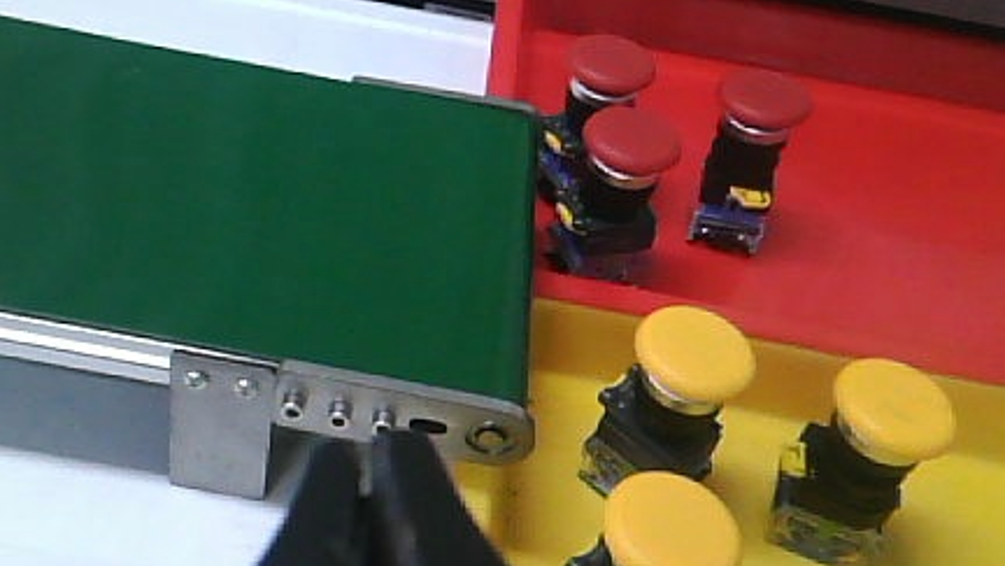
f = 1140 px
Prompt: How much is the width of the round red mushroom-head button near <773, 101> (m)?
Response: 0.036

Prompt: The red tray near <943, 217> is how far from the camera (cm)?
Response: 54.6

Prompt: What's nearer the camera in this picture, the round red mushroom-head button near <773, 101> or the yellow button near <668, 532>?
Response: yellow button

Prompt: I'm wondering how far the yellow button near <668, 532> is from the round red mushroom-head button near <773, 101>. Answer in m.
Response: 0.221

